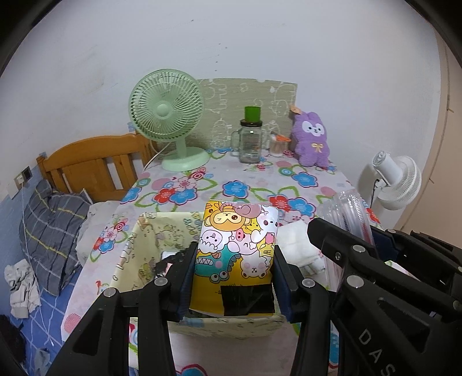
Query: Grasp planning: width of the yellow cartoon-print tissue pack at (235,249), in inches? Don't use digits.
Result: Two inches.
Query: Give the depth of the wooden chair at (92,165) relative to the camera. Use inches. Don't use digits.
Result: Twenty-seven inches.
Query: The yellow cartoon-print tissue pack at (235,249) is how far from the camera, in inches? Don't use digits.
Result: Four inches.
Query: In terms of depth, which comes first from the camera: the pale yellow fabric storage box at (139,254) or the green desk fan at (167,116)?
Result: The pale yellow fabric storage box.
